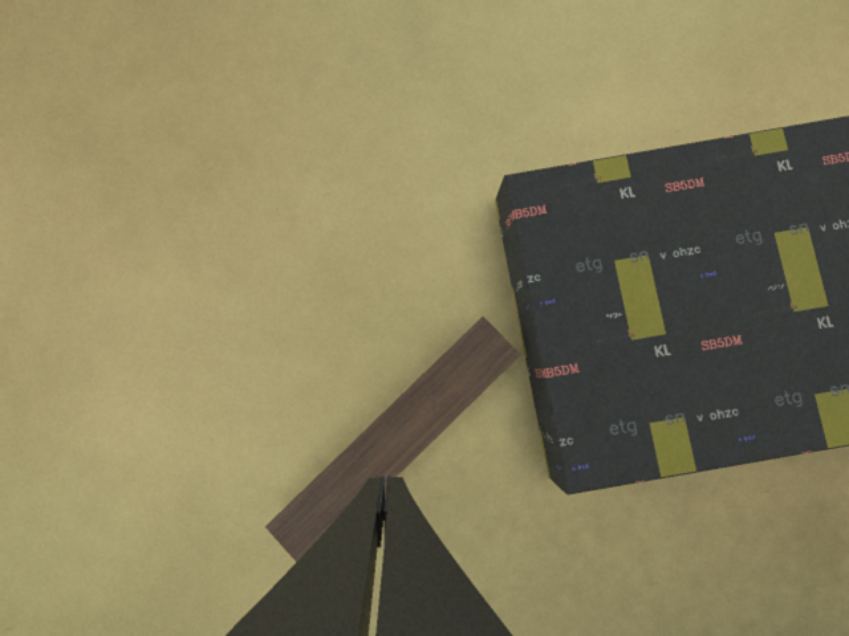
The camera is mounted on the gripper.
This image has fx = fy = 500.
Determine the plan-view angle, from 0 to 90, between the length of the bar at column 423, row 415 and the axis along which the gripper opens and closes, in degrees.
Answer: approximately 43°
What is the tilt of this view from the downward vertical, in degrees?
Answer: approximately 6°
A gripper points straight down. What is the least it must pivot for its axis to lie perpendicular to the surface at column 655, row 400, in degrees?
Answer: approximately 0°
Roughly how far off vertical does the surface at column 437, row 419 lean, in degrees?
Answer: approximately 90°
